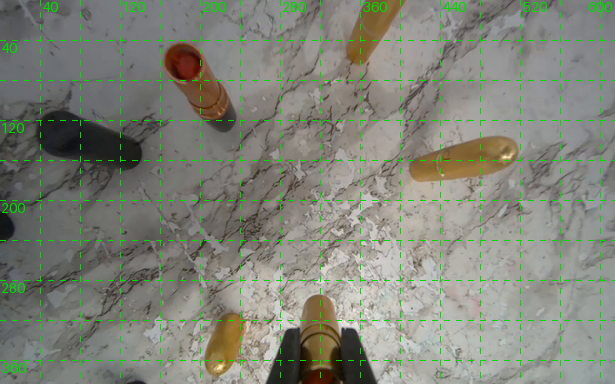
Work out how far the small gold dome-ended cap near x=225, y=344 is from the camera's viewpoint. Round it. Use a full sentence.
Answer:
Relative to the camera, the small gold dome-ended cap near x=225, y=344 sits at a depth of 14 cm.
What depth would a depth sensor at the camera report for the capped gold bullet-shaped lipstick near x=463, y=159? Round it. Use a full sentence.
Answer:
The depth of the capped gold bullet-shaped lipstick near x=463, y=159 is 13 cm.
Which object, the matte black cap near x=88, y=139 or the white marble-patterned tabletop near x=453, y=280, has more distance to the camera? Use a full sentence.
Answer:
Out of the matte black cap near x=88, y=139 and the white marble-patterned tabletop near x=453, y=280, the one further from the camera is the white marble-patterned tabletop.
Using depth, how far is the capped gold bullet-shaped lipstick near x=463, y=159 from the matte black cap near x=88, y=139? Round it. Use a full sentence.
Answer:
The straight-line distance between the capped gold bullet-shaped lipstick near x=463, y=159 and the matte black cap near x=88, y=139 is 19 cm.
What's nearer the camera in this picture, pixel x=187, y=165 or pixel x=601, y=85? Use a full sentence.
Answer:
Of pixel x=187, y=165 and pixel x=601, y=85, the lower depth value goes to pixel x=187, y=165.
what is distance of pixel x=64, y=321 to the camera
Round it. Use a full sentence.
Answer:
The camera depth at pixel x=64, y=321 is 15 cm.
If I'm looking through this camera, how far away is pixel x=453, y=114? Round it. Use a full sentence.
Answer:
The distance between the lens and pixel x=453, y=114 is 19 cm.
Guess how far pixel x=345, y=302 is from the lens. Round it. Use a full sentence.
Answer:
In camera coordinates, pixel x=345, y=302 has a depth of 17 cm.
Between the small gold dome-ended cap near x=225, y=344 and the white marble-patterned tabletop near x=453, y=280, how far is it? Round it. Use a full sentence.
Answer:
The direct distance between the white marble-patterned tabletop near x=453, y=280 and the small gold dome-ended cap near x=225, y=344 works out to 17 cm.
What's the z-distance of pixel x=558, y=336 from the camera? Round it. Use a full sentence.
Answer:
The z-distance from the camera to pixel x=558, y=336 is 19 cm.
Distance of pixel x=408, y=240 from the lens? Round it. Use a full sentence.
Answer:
The distance between the camera and pixel x=408, y=240 comes out to 18 cm.
